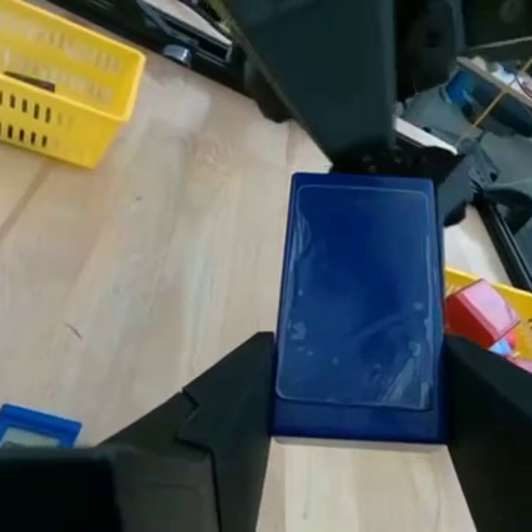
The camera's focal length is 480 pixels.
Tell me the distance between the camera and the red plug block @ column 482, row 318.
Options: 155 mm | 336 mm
336 mm
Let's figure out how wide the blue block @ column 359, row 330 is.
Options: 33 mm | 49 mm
33 mm
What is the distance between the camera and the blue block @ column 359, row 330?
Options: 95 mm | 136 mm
95 mm
